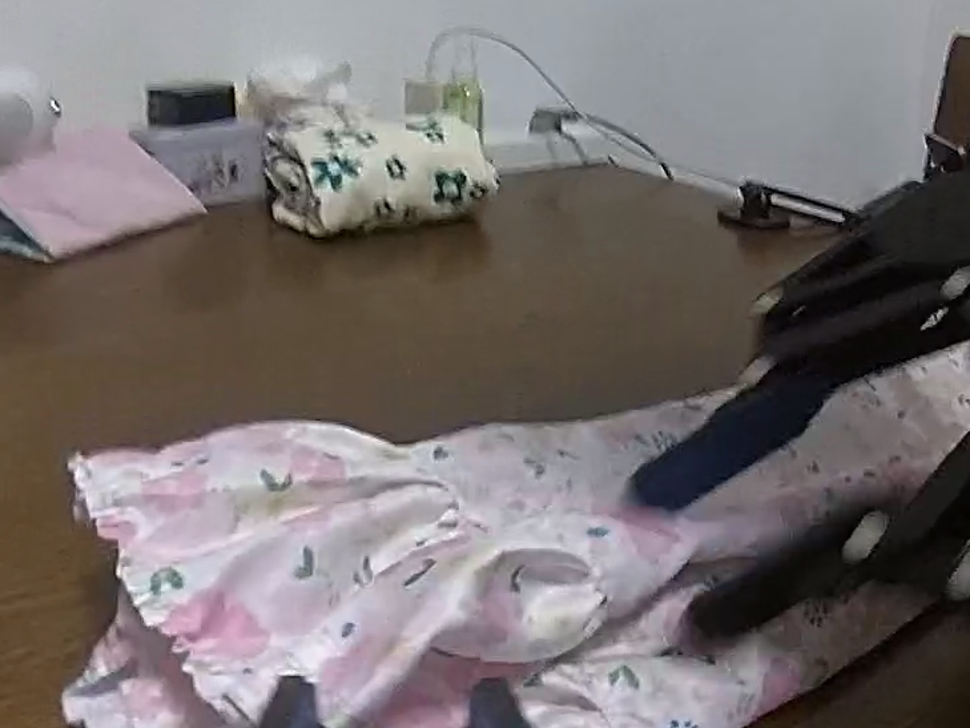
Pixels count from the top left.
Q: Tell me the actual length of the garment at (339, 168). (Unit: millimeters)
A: 155mm.
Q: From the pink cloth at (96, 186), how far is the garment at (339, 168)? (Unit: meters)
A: It's about 0.188m.
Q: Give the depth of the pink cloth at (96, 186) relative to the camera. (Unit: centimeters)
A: Around 68.8cm.
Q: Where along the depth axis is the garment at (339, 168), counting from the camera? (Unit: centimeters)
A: Roughly 64.5cm.
